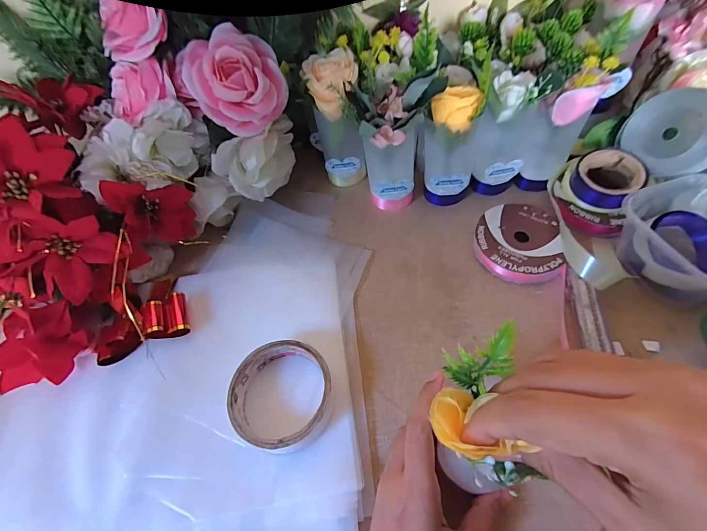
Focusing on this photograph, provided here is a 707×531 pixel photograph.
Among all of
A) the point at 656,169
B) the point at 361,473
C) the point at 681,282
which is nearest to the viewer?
the point at 361,473

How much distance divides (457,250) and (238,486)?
300 millimetres

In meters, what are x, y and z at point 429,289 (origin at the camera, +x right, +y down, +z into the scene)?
(0.080, 0.025, 0.355)

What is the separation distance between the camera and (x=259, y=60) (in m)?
0.327

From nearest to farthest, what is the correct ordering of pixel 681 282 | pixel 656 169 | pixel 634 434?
pixel 634 434 < pixel 681 282 < pixel 656 169

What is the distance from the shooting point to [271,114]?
0.356m

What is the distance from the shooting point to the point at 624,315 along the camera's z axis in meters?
0.320

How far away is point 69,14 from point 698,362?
69.7 centimetres

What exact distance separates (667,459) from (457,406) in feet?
0.260

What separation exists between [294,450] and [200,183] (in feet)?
0.999

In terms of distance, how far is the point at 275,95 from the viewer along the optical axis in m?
0.344

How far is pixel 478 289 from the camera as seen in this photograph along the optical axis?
0.350 metres

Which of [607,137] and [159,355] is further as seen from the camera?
[607,137]

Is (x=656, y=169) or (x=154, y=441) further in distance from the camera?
(x=656, y=169)

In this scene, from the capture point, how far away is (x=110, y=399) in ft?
1.008

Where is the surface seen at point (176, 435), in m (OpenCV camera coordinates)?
(-0.148, 0.142, 0.283)

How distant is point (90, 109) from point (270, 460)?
41.9 cm

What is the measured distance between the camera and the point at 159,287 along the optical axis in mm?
374

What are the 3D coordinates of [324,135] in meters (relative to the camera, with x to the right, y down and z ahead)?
(-0.035, -0.158, 0.411)

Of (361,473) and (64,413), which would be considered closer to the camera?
(361,473)

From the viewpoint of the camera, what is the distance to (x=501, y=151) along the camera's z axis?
401mm

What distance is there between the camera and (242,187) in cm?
38.2

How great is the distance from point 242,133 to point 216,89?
47 millimetres
